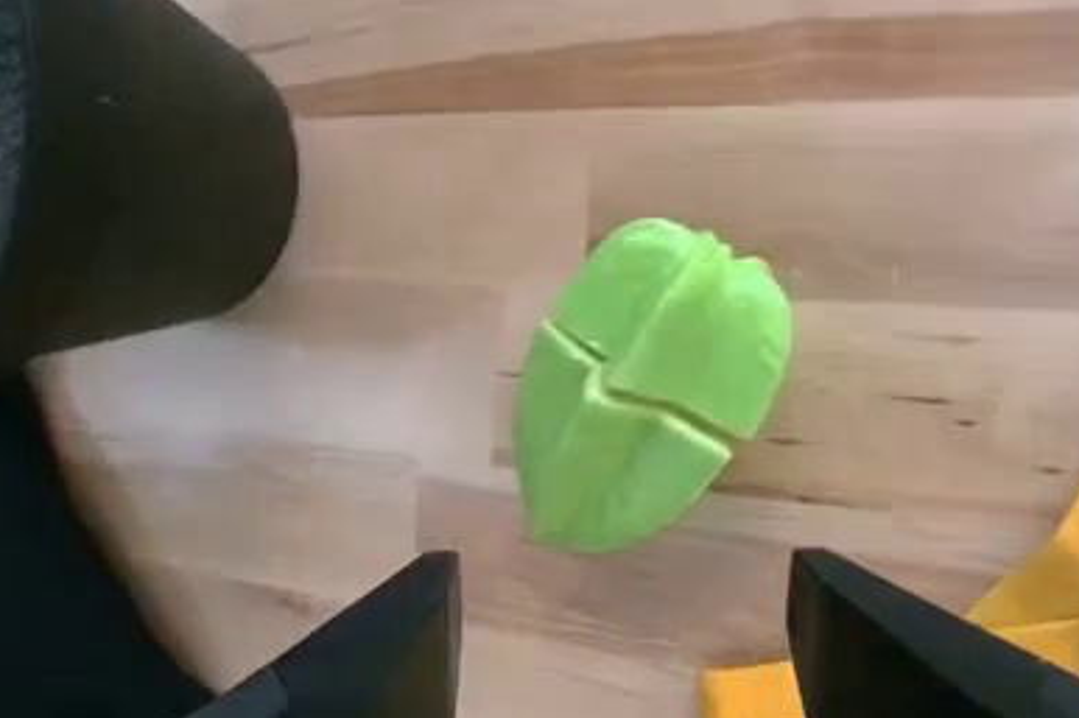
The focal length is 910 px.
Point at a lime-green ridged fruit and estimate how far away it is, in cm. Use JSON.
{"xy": [655, 364], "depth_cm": 18.2}
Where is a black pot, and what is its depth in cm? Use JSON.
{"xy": [157, 182], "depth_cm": 19.2}
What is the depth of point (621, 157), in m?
0.220
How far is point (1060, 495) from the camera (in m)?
0.193
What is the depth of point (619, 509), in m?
0.196
